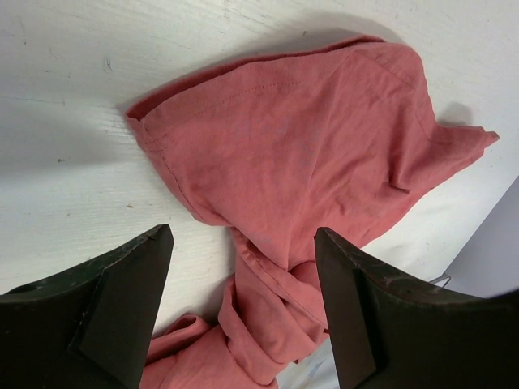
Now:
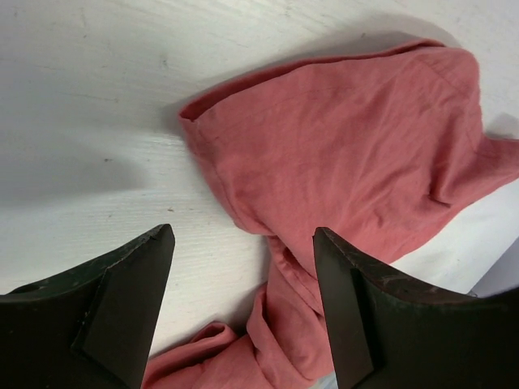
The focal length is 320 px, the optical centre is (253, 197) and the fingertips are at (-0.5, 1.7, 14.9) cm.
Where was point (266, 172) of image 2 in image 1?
[219, 166]
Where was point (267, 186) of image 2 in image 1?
[221, 180]
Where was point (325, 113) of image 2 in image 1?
[273, 107]
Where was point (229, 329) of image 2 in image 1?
[201, 320]
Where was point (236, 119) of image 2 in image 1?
[184, 116]
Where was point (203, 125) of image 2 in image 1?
[150, 123]
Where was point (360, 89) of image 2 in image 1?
[303, 84]
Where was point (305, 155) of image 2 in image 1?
[258, 148]
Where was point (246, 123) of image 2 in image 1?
[195, 120]
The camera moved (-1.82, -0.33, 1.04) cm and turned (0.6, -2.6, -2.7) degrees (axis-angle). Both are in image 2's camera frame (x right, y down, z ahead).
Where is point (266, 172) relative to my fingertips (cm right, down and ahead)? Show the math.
Match in image 1: (219, 166)
Lens distortion: small
With the camera's turn undone = (219, 166) rotated by (-0.6, 2.6, 2.7) degrees = (235, 168)
Disparity in x = 235 - 266 = -31 px
Pixels from centre = 235 - 253 = -18 px
Depth = (focal length * move right - pixels from centre * move ahead) / disparity = (320 * (-1.82) - (-18) * 1.04) / (-31) = (-582.4 - (-18.72)) / (-31) = -563.68 / (-31) = 18.2 cm
Right of the camera = (x - centre x) * depth / focal length = (266 - 253) * 18.2 / 320 = 0.7 cm
Down from the camera = (y - centre y) * depth / focal length = (172 - 197) * 18.2 / 320 = -1.4 cm
From the fingertips = (right, down, depth) - fingertips = (0.7, -1.4, 18.2) - (-0.5, 1.7, 14.9) = (1.2, -3.1, 3.3) cm
Between the fingers? no
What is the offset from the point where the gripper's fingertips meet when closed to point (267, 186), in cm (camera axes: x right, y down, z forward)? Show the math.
Match in image 1: (221, 180)
Lens distortion: small
With the camera's turn undone = (221, 180) rotated by (-0.6, 2.6, 2.7) degrees = (236, 182)
Disparity in x = 236 - 267 = -31 px
Pixels from centre = 236 - 253 = -17 px
Depth = (focal length * move right - pixels from centre * move ahead) / disparity = (320 * (-1.82) - (-17) * 1.04) / (-31) = (-582.4 - (-17.68)) / (-31) = -564.72 / (-31) = 18.2 cm
Right of the camera = (x - centre x) * depth / focal length = (267 - 253) * 18.2 / 320 = 0.8 cm
Down from the camera = (y - centre y) * depth / focal length = (186 - 197) * 18.2 / 320 = -0.6 cm
From the fingertips = (right, down, depth) - fingertips = (0.8, -0.6, 18.2) - (-0.5, 1.7, 14.9) = (1.3, -2.3, 3.3) cm
Between the fingers? no
